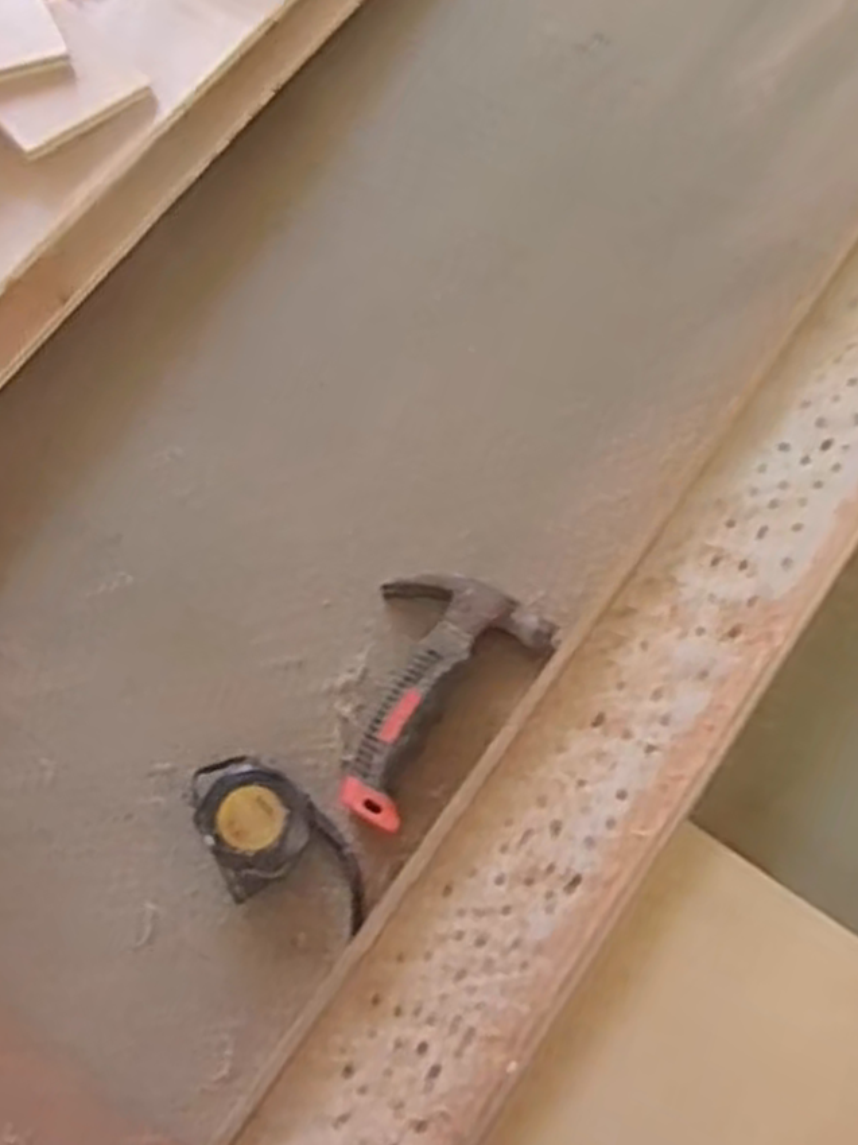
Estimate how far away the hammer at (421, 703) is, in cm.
64.8
